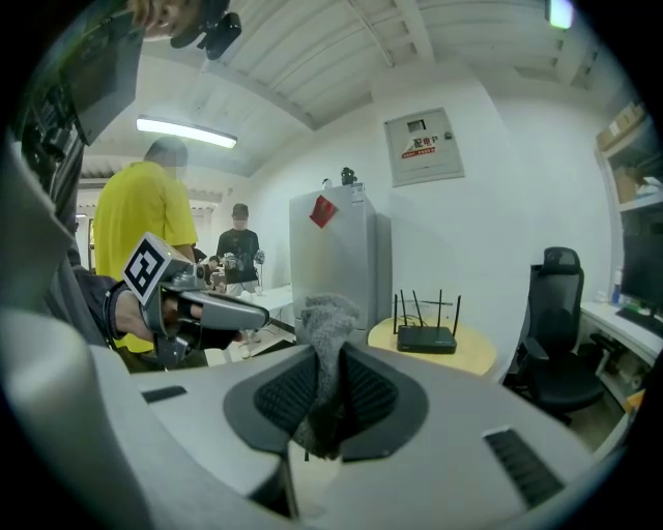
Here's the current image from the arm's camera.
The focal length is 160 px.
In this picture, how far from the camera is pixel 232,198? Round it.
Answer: 10 feet
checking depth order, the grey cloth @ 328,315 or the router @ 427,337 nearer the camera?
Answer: The grey cloth
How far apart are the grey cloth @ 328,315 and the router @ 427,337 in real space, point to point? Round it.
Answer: 2 feet
